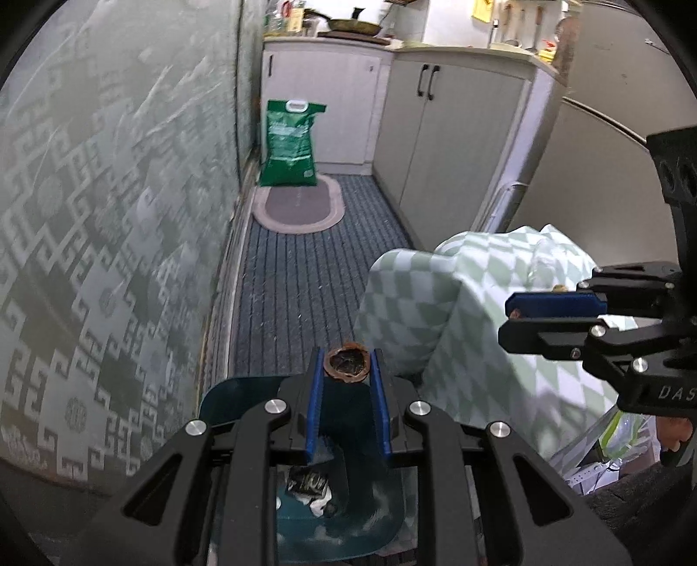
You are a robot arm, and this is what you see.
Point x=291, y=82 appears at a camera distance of ninety-two centimetres.
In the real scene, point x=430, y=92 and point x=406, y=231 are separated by fifty-three centimetres, point to point.
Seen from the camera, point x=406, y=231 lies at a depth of ninety-nine centimetres.
